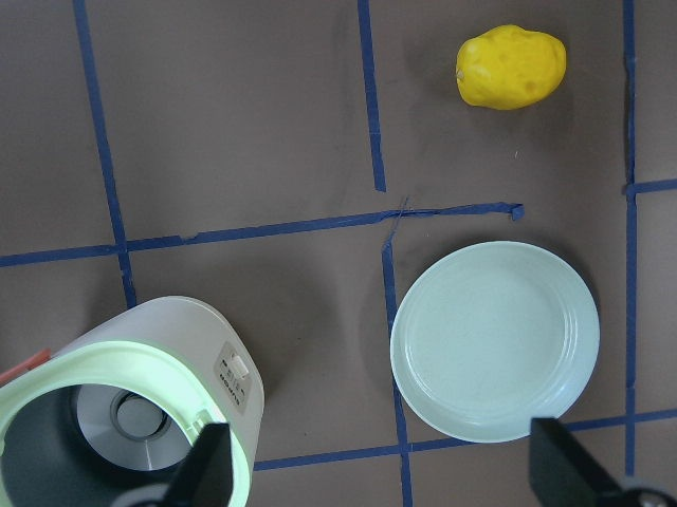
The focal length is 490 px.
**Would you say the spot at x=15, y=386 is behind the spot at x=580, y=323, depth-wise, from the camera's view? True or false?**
False

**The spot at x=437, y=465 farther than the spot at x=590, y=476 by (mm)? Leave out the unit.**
389

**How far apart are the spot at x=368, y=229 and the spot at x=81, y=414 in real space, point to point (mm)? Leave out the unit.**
296

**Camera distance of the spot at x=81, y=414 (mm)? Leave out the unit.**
414

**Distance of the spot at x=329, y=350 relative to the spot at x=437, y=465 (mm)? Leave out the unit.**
168

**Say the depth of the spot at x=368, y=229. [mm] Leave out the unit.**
456

